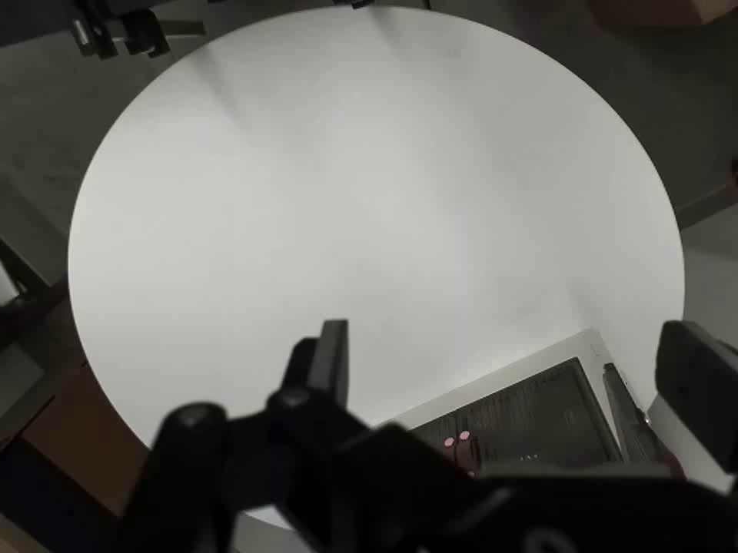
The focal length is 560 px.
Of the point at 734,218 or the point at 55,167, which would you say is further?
the point at 55,167

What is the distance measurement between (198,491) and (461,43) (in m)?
0.638

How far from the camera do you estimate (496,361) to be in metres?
0.850

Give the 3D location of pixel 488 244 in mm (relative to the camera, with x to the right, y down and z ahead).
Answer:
(162, -43, 757)

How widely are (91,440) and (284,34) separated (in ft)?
4.235

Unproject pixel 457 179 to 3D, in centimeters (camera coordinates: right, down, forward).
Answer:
(11.3, -12.4, 71.6)

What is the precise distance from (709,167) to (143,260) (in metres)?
1.363

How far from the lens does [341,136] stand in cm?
69.9

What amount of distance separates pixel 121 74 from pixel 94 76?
7.6 cm

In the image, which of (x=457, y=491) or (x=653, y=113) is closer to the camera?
(x=457, y=491)

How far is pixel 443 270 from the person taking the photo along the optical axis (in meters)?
0.782

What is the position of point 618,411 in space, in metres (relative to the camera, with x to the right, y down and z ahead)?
(0.282, 0.152, 0.624)

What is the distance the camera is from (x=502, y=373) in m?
0.840

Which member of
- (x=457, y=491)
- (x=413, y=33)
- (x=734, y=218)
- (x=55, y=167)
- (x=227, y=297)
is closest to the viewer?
(x=457, y=491)

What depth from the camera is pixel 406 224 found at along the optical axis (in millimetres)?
752

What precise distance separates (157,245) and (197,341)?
0.164 m

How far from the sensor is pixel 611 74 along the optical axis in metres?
1.356

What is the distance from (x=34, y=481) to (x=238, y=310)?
3.003ft

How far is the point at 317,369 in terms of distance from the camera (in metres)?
0.129

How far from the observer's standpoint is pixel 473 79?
656 mm

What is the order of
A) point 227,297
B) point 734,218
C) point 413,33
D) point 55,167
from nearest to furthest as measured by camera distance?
point 413,33 < point 227,297 < point 734,218 < point 55,167

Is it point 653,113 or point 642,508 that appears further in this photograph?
point 653,113

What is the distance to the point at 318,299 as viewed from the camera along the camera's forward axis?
2.693 feet
